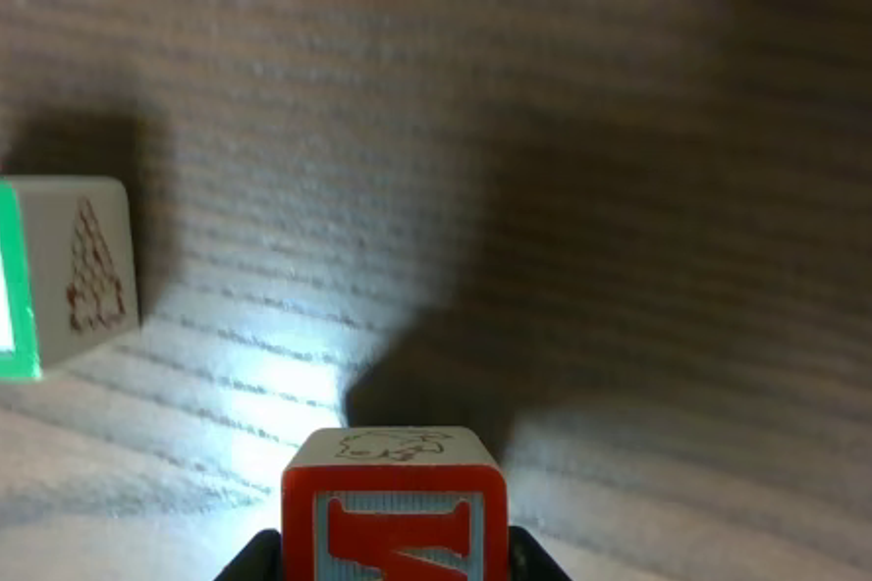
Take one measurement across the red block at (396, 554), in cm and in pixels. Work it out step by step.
Actual size ≈ 2.9 cm
Edges: (285, 556), (505, 553)
Apparent size = √((505 − 285)² + (556 − 553)²) = 220 px
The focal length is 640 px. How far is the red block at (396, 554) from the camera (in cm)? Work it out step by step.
Distance = focal length × actual size / apparent size = 640 × 2.9 / 220 = 8.4 cm
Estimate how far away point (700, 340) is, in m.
0.110
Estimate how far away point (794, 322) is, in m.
0.107
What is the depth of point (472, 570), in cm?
8.3
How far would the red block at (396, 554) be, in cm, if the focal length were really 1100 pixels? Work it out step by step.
Distance = focal length × actual size / apparent size = 1100 × 2.9 / 220 = 14.5 cm
